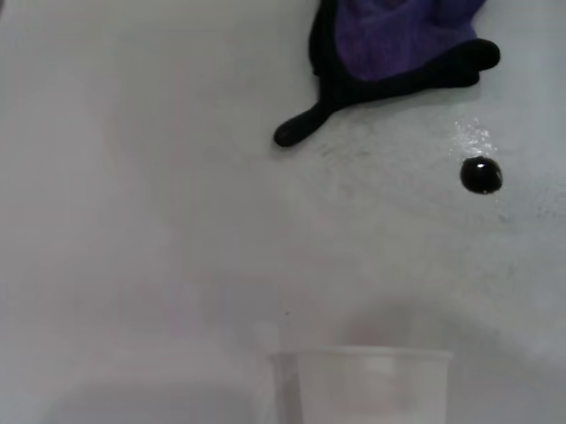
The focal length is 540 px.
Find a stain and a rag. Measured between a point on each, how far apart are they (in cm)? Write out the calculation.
Stain: pixel (482, 175), depth ≈ 33.0 cm
Rag: pixel (393, 45), depth ≈ 35.7 cm
Offset in the image plane ≈ 10.0 cm
Depth offset = 35.7 − 33.0 = 2.7 cm
Total distance = √(offset in the image plane² + depth offset²) = √(10.0² + 2.7²) = 10.4 cm
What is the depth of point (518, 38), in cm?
36.3
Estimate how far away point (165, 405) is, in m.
0.303
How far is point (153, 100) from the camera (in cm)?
37.3
